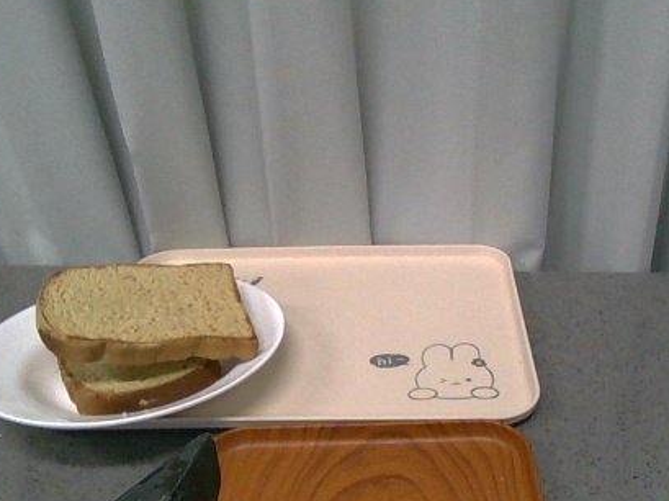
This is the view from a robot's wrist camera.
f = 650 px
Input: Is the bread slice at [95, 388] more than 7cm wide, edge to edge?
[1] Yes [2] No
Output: 2
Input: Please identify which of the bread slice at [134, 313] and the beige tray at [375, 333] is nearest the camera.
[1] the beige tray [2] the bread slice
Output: 2
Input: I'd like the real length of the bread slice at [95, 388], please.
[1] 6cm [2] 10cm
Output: 2
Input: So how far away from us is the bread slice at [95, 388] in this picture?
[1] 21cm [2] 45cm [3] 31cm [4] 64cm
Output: 2
